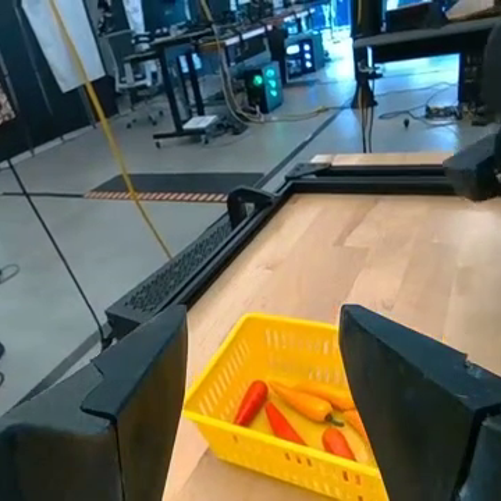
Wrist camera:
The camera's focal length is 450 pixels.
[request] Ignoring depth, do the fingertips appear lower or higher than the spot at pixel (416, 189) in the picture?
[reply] The fingertips are lower in the picture.
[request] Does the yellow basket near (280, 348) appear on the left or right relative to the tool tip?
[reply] Should be right.
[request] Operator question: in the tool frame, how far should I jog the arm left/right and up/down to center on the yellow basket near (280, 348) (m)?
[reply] The gripper should go 0.035 m to the right and 0.141 m down.
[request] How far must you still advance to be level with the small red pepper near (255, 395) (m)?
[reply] That'd be 0.194 m.
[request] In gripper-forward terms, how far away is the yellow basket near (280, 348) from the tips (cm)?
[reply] Looks like 22.2 cm.
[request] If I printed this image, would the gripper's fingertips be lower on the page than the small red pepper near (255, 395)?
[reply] No.
